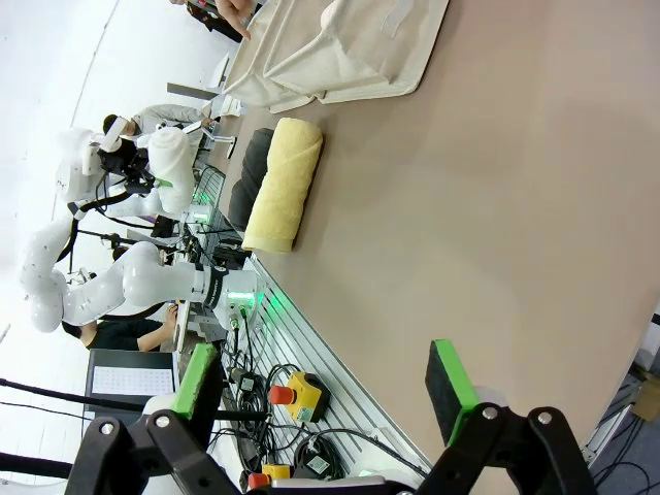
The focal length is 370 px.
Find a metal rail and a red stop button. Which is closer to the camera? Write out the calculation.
Metal rail: pixel (299, 362), depth ≈ 81.6 cm
Red stop button: pixel (284, 393), depth ≈ 66.7 cm
Depths: 66.7 < 81.6
Answer: red stop button
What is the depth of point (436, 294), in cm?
32.4
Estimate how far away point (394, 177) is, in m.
0.411
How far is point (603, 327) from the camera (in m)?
0.190
